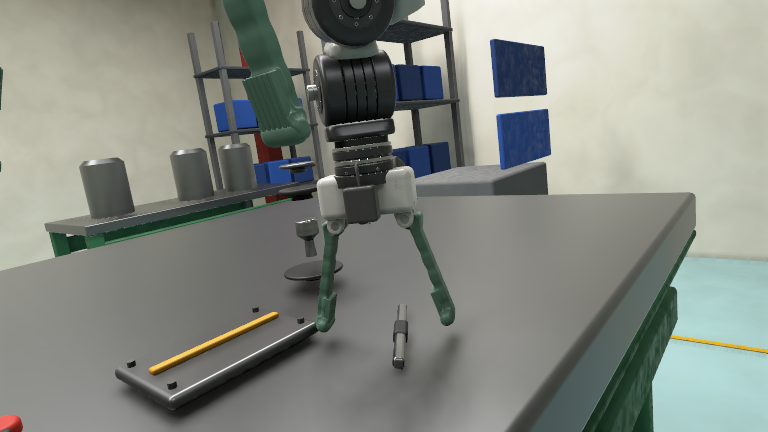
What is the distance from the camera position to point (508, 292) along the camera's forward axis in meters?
0.614

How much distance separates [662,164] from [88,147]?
5.181 m

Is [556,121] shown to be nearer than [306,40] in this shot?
Yes

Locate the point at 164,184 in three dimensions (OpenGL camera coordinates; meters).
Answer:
(-2.533, 0.363, -5.366)

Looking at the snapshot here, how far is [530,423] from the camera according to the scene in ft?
1.171

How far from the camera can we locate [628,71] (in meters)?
3.139

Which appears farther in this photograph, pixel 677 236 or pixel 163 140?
pixel 163 140

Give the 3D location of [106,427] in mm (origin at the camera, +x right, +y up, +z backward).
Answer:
(-249, -190, -417)

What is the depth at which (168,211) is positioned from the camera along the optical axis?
3.008 m

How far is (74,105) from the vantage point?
15.309ft

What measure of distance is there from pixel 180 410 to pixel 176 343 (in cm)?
12.0

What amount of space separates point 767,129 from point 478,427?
3.323m

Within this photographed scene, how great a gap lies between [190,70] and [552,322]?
5963mm

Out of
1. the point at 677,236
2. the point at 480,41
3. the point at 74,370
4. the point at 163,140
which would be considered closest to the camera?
the point at 74,370

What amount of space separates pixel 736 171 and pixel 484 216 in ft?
8.663

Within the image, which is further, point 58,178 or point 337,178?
point 58,178

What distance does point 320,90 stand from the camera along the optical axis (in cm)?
45.2

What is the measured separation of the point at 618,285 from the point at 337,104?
419 mm

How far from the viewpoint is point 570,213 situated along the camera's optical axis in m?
1.034

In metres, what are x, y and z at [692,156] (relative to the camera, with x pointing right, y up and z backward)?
(1.999, 0.386, -3.014)

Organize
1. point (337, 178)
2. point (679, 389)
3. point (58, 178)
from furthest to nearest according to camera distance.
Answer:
point (58, 178) → point (679, 389) → point (337, 178)

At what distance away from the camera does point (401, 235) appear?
1.035 m

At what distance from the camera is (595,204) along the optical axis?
1.094 metres
